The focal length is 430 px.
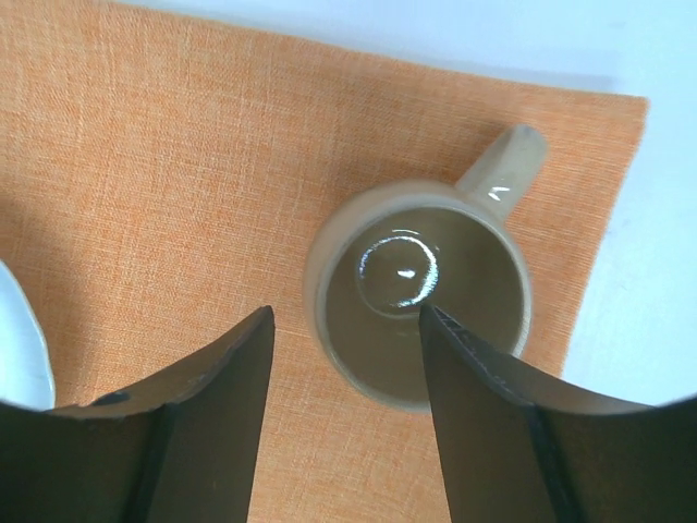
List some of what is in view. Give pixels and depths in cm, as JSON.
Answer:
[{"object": "empty tan mug", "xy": [419, 274], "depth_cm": 23.9}]

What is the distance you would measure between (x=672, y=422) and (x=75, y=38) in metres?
0.287

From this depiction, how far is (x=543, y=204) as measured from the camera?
22.9 cm

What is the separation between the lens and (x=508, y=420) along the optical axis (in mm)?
73

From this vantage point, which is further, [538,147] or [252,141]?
[252,141]

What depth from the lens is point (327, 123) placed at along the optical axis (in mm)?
229

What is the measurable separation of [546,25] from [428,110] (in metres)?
0.081

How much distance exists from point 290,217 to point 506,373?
0.573 ft

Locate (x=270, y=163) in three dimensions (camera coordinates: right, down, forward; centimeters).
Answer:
(-4.4, -5.7, 23.5)

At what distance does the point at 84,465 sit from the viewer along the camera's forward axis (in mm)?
50

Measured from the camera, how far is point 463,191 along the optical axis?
0.601ft

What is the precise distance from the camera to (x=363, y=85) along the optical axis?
223 millimetres

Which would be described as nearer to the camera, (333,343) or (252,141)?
(333,343)

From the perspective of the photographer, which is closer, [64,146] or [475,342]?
[475,342]

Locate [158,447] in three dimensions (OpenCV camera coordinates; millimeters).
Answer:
(-28, 27, 62)

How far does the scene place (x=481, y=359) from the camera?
3.81 inches

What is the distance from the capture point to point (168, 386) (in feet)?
0.266

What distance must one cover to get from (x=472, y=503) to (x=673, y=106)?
0.253 metres
